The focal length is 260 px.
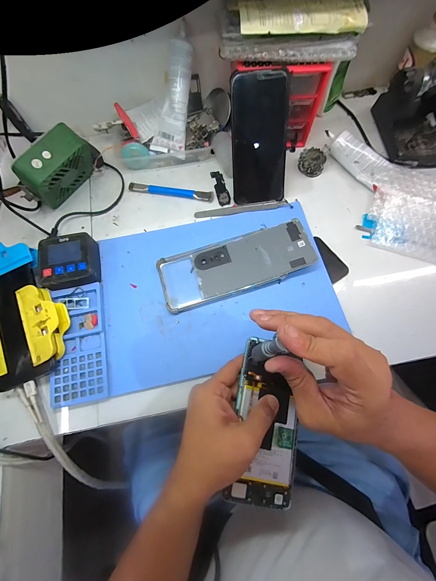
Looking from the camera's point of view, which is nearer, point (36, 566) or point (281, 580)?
point (281, 580)

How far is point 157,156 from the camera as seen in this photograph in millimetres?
434

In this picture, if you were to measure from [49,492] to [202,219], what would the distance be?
449mm

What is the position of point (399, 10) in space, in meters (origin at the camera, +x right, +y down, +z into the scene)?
(0.286, -0.443, 0.406)

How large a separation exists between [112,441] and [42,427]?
0.35m

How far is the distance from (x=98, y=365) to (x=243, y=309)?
0.649 feet

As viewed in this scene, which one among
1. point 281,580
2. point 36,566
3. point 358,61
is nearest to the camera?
point 281,580

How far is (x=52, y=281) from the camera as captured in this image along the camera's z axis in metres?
0.33

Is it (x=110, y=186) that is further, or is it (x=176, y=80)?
(x=110, y=186)

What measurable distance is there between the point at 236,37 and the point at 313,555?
23.68 inches

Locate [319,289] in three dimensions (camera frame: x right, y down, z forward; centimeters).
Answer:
(13.7, -0.1, 34.8)

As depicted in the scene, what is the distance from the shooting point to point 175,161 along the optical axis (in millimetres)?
444

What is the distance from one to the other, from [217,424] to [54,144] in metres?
0.39

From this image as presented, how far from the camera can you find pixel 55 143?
33.8cm

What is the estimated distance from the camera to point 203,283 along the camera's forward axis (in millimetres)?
354

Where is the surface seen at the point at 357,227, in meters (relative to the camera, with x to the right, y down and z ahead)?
(0.211, -0.096, 0.389)

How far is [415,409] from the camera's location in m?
0.25

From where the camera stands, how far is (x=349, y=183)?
16.34 inches

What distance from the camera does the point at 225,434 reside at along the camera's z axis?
0.770 ft

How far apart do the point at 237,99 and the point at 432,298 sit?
0.38m

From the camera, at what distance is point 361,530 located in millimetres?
301

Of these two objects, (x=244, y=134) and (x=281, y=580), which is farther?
(x=244, y=134)

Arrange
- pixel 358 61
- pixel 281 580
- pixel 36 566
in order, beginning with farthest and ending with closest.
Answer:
1. pixel 358 61
2. pixel 36 566
3. pixel 281 580
